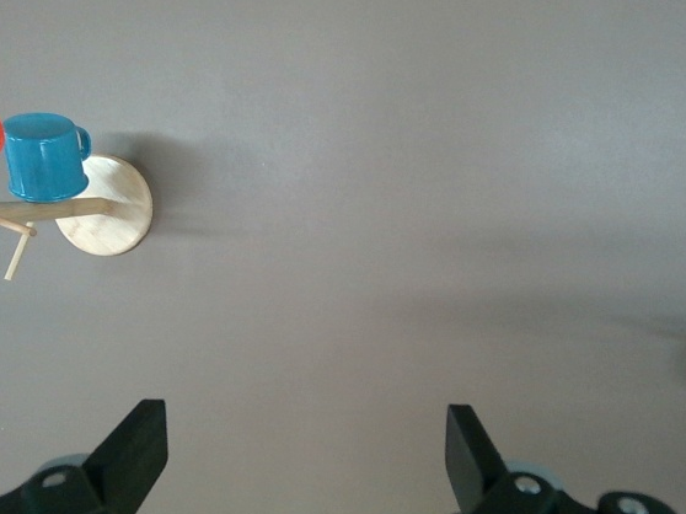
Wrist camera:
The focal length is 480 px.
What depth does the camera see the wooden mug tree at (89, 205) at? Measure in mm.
572 mm, roughly.
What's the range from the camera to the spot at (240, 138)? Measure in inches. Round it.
Its depth is about 24 in.
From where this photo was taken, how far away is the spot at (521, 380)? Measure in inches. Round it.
Its depth is about 25 in.
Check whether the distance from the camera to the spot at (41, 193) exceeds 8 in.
Yes.
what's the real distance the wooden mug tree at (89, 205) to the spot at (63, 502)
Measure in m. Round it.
Looks like 0.55 m.
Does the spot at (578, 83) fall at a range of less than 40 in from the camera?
Yes.
